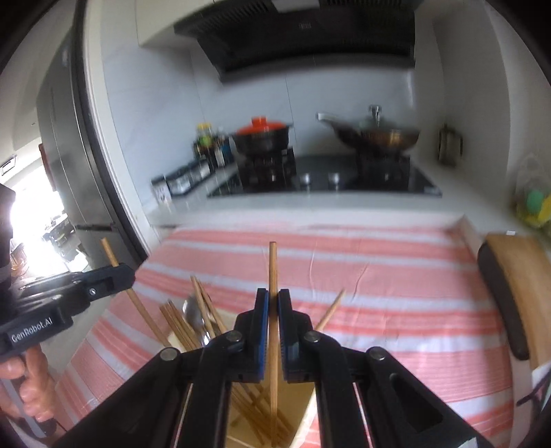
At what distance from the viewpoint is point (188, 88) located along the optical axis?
817mm

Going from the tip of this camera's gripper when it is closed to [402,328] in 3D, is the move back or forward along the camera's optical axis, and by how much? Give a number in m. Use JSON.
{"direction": "forward", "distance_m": 0.134}

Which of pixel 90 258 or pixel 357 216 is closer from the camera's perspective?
pixel 357 216

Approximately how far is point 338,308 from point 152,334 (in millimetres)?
350

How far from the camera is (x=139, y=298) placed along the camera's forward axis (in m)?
0.42

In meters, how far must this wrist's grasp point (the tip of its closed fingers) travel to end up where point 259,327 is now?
0.04

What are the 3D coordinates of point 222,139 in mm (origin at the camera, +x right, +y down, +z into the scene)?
(-247, -499, 969)

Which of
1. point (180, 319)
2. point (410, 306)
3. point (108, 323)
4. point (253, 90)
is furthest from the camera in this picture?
point (253, 90)

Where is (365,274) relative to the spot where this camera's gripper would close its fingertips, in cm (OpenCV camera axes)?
(17.8, 3.4, 24.4)

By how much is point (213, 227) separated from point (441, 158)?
984 mm

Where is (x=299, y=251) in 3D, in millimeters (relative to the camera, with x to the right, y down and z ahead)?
(61, 29, 468)

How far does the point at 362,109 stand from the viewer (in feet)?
2.50

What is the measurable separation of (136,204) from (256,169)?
1.537 feet

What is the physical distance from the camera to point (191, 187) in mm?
811

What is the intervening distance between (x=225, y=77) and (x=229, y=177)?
1.643 ft

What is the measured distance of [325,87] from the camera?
75.2cm

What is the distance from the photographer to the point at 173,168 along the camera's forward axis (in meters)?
0.83

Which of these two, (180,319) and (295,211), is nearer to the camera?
(180,319)

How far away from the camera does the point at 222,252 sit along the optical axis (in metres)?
0.51

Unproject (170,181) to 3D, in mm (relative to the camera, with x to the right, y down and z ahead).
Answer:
(-386, -217, 725)

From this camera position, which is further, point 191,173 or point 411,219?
point 191,173

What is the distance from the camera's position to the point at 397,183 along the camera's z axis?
1.791ft

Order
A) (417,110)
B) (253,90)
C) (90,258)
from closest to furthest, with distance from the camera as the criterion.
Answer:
(417,110), (253,90), (90,258)

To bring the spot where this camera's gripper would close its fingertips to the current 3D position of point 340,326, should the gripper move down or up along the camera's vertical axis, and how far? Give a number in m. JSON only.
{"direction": "down", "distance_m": 0.102}

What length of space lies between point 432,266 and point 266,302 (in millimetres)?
401

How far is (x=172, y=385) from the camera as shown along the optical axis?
5.5 centimetres

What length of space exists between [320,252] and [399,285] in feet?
0.61
